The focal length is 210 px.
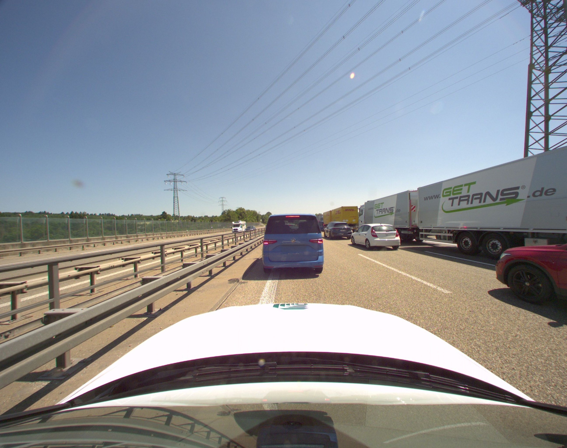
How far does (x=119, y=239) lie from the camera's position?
2958 centimetres

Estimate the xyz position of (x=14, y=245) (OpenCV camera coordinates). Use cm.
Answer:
(-2342, 189, 1819)

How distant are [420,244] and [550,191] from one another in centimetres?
800

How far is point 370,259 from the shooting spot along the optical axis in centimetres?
876

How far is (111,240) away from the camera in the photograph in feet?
92.2

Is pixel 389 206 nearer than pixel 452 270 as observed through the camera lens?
No

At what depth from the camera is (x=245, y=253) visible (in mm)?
10912

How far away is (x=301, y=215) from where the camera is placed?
20.3 ft

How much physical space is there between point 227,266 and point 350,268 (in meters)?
4.25

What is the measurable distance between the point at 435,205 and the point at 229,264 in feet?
36.6

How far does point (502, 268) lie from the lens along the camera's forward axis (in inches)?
175

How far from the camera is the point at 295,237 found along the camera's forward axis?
20.2 ft

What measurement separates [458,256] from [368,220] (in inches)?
488

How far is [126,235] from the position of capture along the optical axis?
3094 centimetres

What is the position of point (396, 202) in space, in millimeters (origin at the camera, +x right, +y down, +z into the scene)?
(8173, -1521, 15891)

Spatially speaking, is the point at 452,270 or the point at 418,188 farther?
the point at 418,188

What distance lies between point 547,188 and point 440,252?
4708mm

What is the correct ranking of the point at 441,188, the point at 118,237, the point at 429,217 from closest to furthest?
the point at 441,188 < the point at 429,217 < the point at 118,237

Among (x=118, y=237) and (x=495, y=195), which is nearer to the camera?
(x=495, y=195)

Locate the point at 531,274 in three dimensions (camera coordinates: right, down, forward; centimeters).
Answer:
(450, 94, 392)

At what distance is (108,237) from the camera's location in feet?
91.5

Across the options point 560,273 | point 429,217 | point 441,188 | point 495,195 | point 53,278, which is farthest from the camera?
point 429,217

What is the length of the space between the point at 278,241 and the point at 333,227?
14.4m
